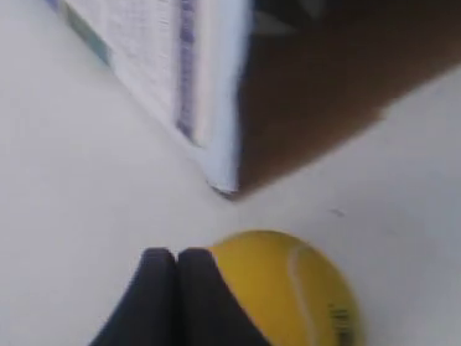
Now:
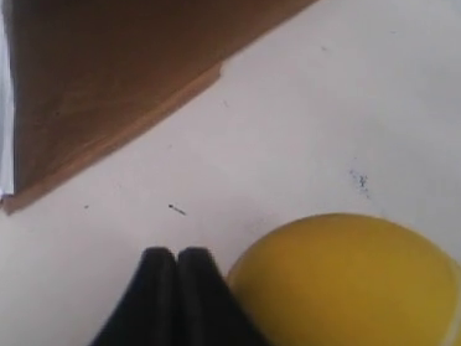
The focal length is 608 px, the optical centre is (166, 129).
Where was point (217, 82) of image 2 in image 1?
[381, 123]
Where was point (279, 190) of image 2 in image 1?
[417, 206]
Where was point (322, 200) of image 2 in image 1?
[451, 217]
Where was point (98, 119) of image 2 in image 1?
[288, 146]
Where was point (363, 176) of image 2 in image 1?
out of view
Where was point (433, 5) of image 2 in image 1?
out of view
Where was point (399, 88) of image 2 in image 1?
out of view
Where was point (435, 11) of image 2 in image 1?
out of view
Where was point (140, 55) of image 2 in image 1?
[321, 99]
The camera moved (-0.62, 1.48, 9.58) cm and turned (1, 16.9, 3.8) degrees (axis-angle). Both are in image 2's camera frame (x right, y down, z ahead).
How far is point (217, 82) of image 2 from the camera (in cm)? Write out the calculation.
Same point in image 1: (381, 123)
Lens distortion: small
Corrected for the turn = (381, 123) rotated by (-1, -16.9, -3.8) degrees = (193, 126)
Parallax in y = 126 - 82 = 44 px
Pixels from centre = 126 - 129 = -3 px
Depth = (focal length × move down - pixels from centre × move ahead) / parallax = (608 × 1.48 - (-3) × 9.58) / 44 = (899.84 - (-28.74)) / 44 = 928.58 / 44 = 21.1 cm
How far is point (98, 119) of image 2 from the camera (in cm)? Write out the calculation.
Same point in image 1: (288, 146)
Lens distortion: small
Corrected for the turn = (288, 146) rotated by (-1, -16.9, -3.8) degrees = (108, 154)
Parallax in y = 154 - 119 = 35 px
Pixels from centre = 154 - 129 = 25 px
Depth = (focal length × move down - pixels from centre × move ahead) / parallax = (608 × 1.48 - 25 × 9.58) / 35 = (899.84 - 239.5) / 35 = 660.34 / 35 = 18.9 cm
